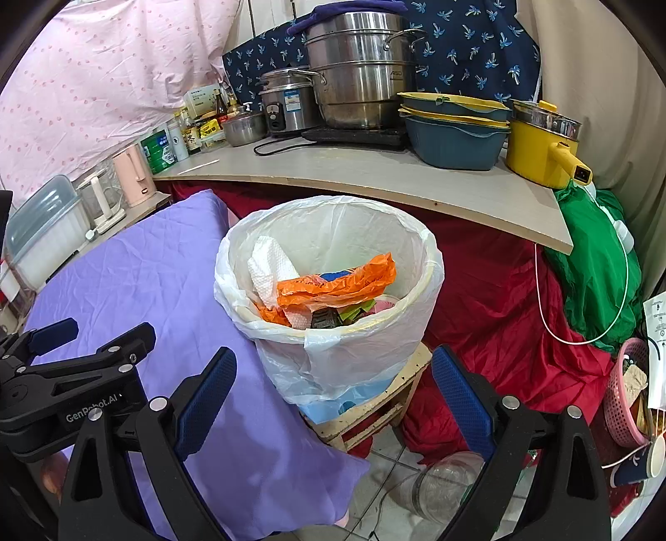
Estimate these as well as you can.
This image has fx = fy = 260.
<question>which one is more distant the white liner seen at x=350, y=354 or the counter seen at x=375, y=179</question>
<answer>I think the counter.</answer>
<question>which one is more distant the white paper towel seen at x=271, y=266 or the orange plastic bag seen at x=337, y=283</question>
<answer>I think the white paper towel.</answer>
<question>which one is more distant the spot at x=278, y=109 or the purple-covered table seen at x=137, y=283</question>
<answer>I think the spot at x=278, y=109.</answer>
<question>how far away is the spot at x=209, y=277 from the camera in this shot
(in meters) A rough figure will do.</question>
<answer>Around 0.32m.</answer>
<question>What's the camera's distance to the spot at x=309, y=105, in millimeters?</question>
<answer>The spot at x=309, y=105 sits about 703mm away.</answer>
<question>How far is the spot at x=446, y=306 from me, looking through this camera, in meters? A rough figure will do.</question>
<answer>The camera is 0.56m from the spot at x=446, y=306.</answer>
